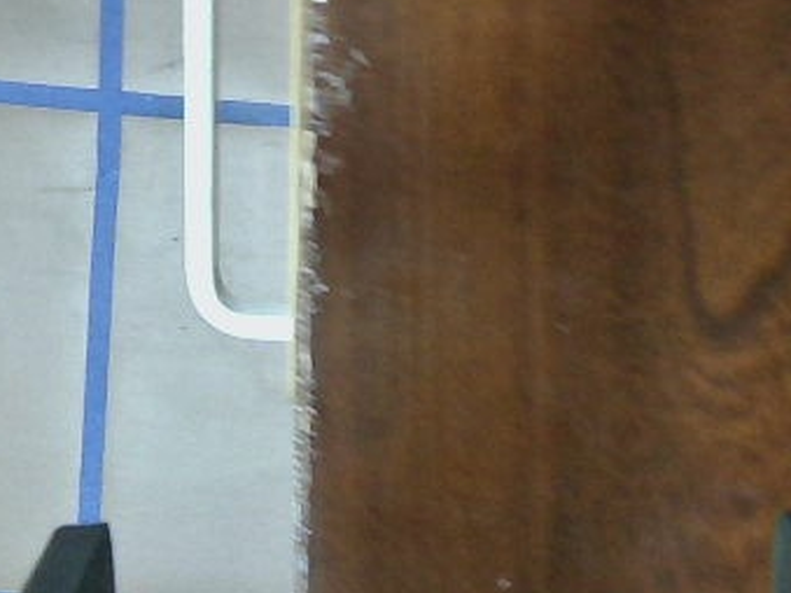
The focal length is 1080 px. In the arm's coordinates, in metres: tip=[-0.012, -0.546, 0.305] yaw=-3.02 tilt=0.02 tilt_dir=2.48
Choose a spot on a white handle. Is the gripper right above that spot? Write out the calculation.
White handle: pixel (199, 31)
Where the gripper would land: (401, 341)
Error right in the image ≈ -0.075 m
Error up in the image ≈ 0.073 m
Image right, in the arm's axes = (cos(yaw), sin(yaw)) = (cos(-3.02), sin(-3.02)) = (-0.993, -0.121)
Image up, in the arm's axes = (-sin(yaw), cos(yaw)) = (0.121, -0.993)
Move = error right × image right + error up × image up = -0.075 × (-0.993, -0.121) + 0.073 × (0.121, -0.993) = (0.083, -0.063) m
Goal = tip + move = (-0.012, -0.546) + (0.083, -0.063) = (0.071, -0.609) m
Distance to move = √(0.083² + (-0.063)²) = 0.104 m
Lined up (within 0.02 m)? 0.104 ≥ 0.02, so no
